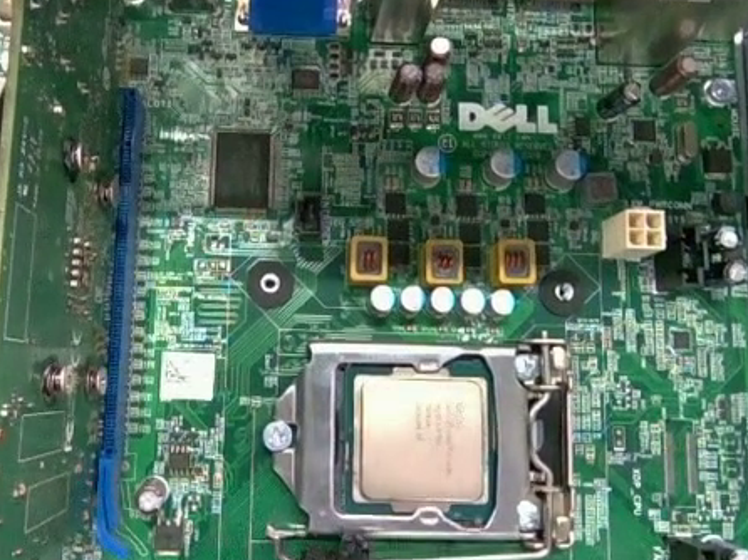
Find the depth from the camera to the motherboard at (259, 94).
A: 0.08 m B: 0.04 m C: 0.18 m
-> C: 0.18 m
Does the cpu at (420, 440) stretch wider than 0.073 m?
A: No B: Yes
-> A: No
